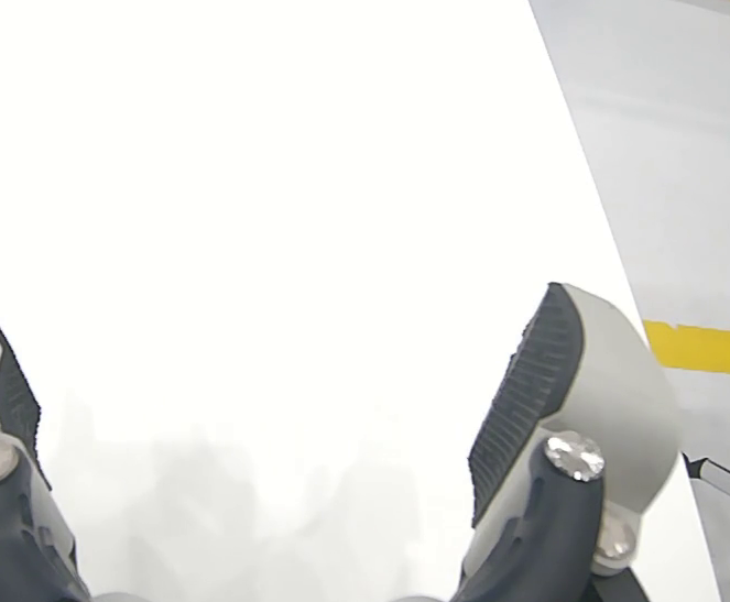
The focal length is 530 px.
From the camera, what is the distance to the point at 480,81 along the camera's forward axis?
34.3cm

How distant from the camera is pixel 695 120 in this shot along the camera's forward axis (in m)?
1.707

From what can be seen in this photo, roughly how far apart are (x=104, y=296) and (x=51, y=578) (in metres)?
0.160

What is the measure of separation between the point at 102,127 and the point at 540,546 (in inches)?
10.16

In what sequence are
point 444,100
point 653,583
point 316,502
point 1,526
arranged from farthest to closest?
point 444,100 > point 653,583 > point 316,502 > point 1,526

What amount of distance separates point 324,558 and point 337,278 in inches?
4.30

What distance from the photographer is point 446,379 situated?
229mm

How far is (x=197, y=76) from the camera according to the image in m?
0.281

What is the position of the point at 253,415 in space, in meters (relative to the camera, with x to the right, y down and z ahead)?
(-0.043, 0.046, 0.199)

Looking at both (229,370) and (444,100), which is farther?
(444,100)

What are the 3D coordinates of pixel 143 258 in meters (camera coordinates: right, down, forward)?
(-0.095, -0.015, 0.218)

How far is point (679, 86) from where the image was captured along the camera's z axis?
1.776 metres

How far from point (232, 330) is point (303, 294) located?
3.5cm

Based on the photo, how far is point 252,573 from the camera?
174 mm

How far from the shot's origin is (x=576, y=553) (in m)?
0.074

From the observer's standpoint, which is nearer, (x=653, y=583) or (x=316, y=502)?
(x=316, y=502)

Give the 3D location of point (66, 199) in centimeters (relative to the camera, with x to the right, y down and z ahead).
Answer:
(-13.4, -4.2, 22.1)

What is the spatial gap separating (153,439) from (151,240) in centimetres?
8.6

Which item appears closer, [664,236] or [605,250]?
[605,250]

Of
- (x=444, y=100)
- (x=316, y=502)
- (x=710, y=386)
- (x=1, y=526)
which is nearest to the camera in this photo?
(x=1, y=526)

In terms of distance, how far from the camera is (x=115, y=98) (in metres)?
0.258

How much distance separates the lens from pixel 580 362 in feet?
0.296

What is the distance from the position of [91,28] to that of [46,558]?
0.309 meters
